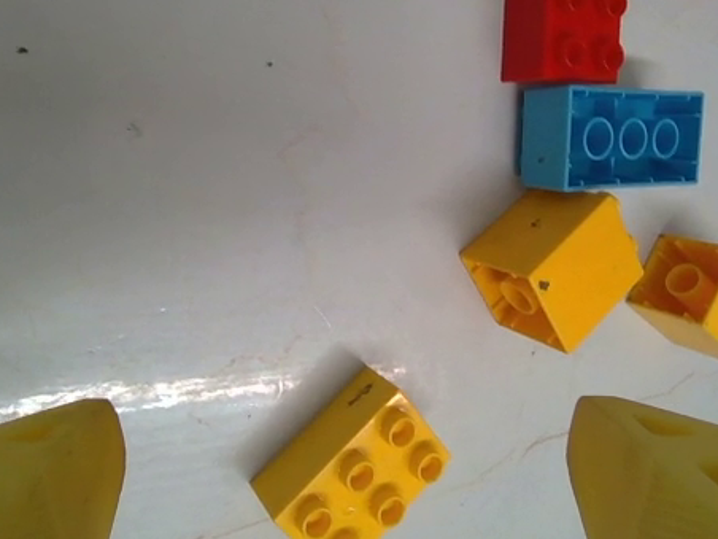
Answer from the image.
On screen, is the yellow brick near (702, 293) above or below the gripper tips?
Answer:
above
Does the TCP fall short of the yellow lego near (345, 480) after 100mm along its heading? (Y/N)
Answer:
N
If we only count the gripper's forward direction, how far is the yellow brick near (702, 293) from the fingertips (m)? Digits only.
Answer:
0.118
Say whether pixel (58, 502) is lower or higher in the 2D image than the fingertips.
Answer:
lower
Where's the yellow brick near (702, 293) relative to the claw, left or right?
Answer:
right
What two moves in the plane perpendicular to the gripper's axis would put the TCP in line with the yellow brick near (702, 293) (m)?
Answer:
right: 0.130; down: 0.056
